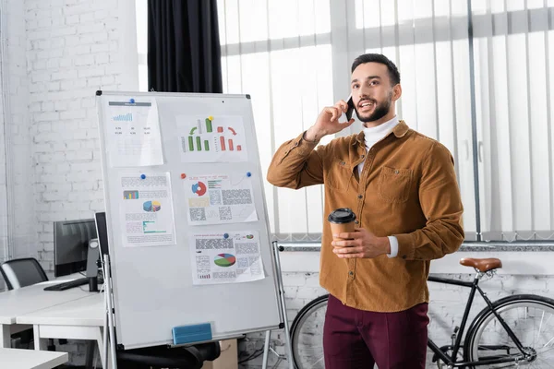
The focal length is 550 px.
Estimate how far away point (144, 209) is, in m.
2.121
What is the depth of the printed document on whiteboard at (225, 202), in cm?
222.7
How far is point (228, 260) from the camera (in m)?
2.180
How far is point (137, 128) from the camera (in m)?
2.180
